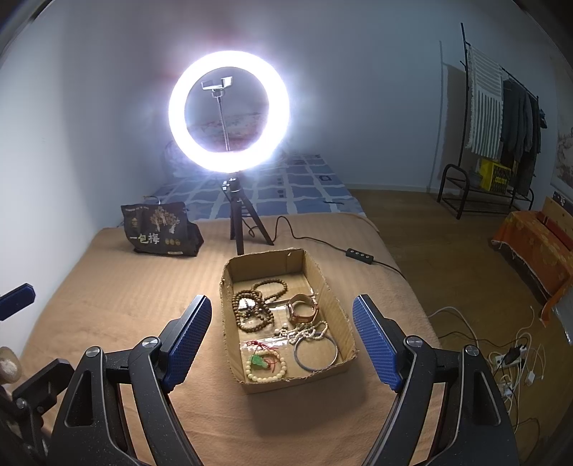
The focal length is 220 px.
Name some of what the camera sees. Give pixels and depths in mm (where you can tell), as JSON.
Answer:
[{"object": "shallow cardboard box", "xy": [324, 283], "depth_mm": 376}, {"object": "small tripod", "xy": [238, 222], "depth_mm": 497}, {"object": "thin bangle", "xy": [316, 353]}, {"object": "lit ring light", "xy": [229, 111]}, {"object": "cream bead bracelet", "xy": [267, 369]}, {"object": "wristwatch", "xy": [303, 308], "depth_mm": 396}]

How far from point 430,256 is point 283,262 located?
38.76 inches

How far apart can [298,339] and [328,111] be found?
64.77 inches

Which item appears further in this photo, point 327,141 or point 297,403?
point 327,141

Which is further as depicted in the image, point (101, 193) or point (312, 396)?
point (101, 193)

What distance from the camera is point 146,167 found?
97.2 centimetres

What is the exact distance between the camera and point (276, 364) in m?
0.30

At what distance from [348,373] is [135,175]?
114.9 centimetres

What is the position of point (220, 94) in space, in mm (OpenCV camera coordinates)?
(-119, -278, 350)

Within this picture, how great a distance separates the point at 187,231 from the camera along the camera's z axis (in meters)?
0.51

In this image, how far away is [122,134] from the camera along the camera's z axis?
0.73 m

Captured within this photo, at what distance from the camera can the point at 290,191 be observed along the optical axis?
94.1 cm

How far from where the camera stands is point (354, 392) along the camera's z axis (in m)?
0.25

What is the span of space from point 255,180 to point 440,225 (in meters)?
1.30

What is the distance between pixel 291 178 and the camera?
3.567ft

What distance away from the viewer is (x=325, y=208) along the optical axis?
0.78 m

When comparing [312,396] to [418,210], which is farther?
[418,210]

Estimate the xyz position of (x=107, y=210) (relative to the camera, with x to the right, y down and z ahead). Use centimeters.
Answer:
(-72.2, -11.4, 69.9)
